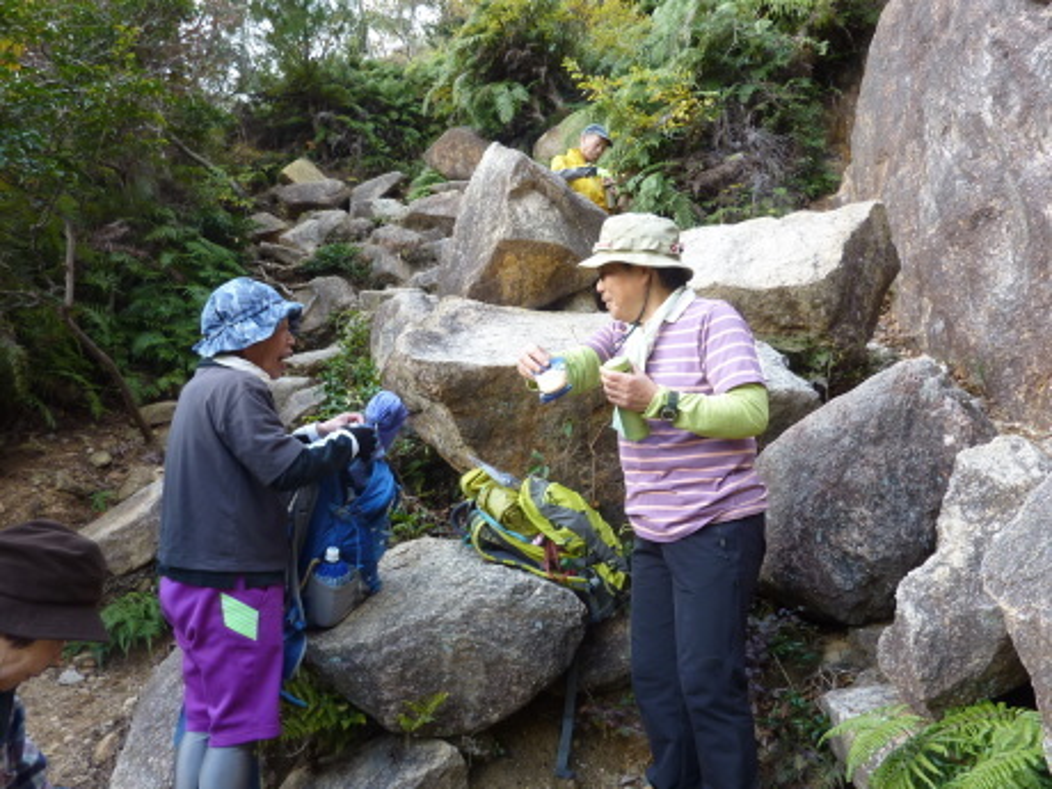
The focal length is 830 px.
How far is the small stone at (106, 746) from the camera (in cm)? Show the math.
Edges: (118, 736), (92, 762)
Real size ≈ 20.7 cm
Size in the image = sqrt((118 - 92)^2 + (762 - 736)^2) = 37 px
Depth = focal length * real size / size in the image = 830 * 20.7 / 37 = 464.4 cm
